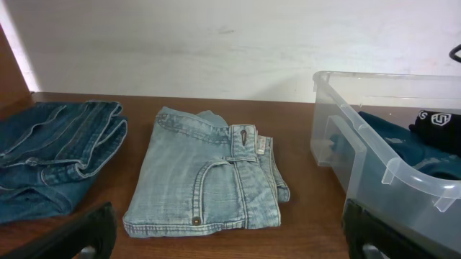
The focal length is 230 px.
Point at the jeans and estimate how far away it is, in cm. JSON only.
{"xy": [212, 187], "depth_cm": 28.5}
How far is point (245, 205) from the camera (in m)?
0.264
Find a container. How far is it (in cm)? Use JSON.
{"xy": [412, 198], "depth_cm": 20.4}
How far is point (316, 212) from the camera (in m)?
0.311
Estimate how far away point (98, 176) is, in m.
0.358
